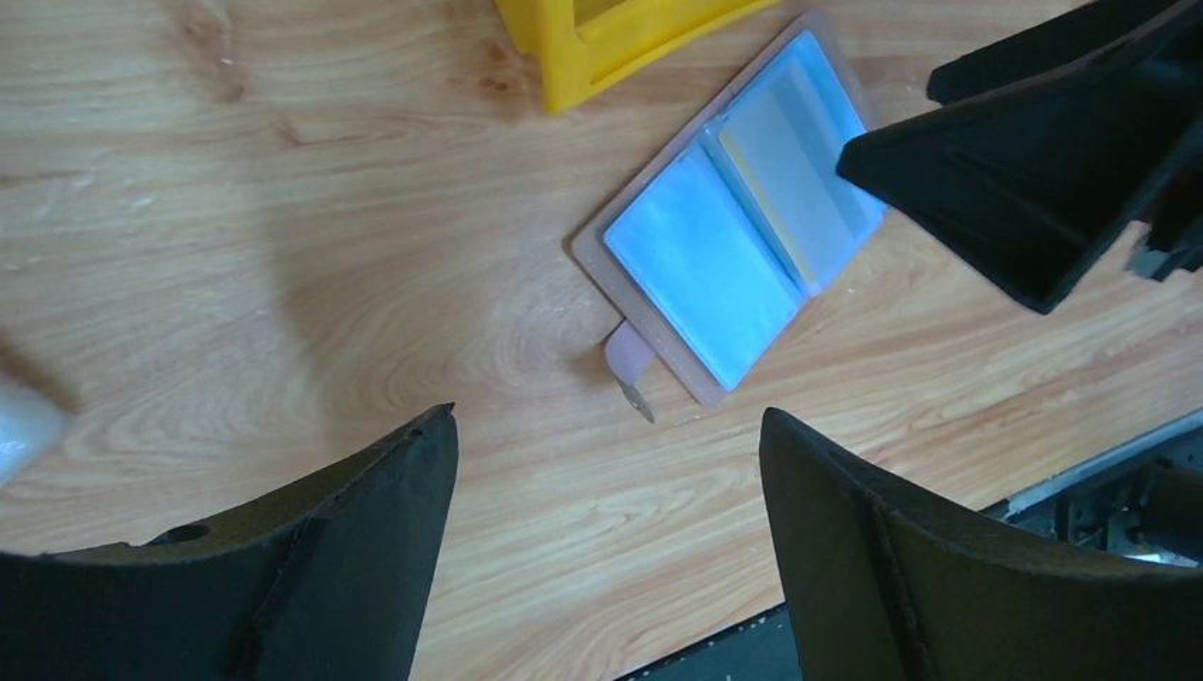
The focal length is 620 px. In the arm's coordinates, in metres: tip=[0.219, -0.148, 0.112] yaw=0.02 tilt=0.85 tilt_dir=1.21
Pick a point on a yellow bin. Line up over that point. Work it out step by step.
Yellow bin: pixel (595, 39)
Spot straight below the gripper: (503, 360)
Offset right in the image ≈ 0.019 m
Offset up in the image ≈ 0.110 m
Image right, in the arm's axes = (cos(yaw), sin(yaw)) = (cos(0.02), sin(0.02)) = (1.000, 0.020)
Image up, in the arm's axes = (-sin(yaw), cos(yaw)) = (-0.020, 1.000)
Move = offset right * image right + offset up * image up = 0.019 * (1.000, 0.020) + 0.110 * (-0.020, 1.000) = (0.017, 0.110) m
Target = tip + move = (0.219, -0.148) + (0.017, 0.110) = (0.236, -0.038) m
Length of the move = sqrt(0.017^2 + 0.110^2) = 0.111 m
Lined up before the move (within 0.02 m)? 0.111 >= 0.02, so no
